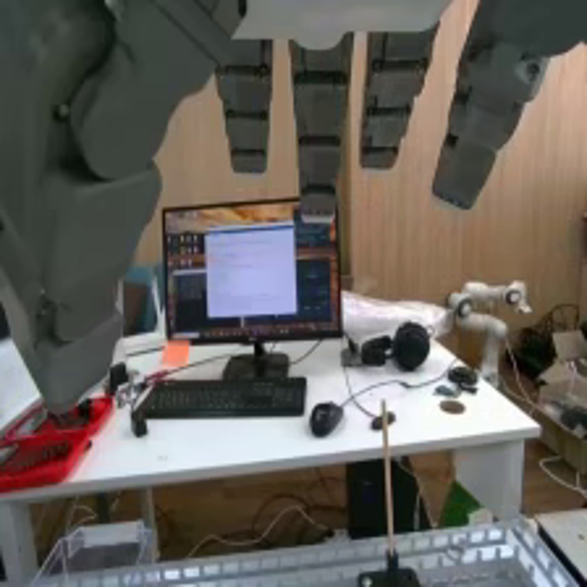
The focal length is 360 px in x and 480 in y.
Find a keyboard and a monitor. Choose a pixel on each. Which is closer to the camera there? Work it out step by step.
Keyboard: at (247, 399), depth ≈ 94.1 cm
Monitor: at (255, 273), depth ≈ 108.9 cm
Compare the depths: 94.1 < 108.9
Closer: keyboard
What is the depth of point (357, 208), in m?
2.62
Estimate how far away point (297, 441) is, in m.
0.80
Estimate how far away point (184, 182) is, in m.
2.73
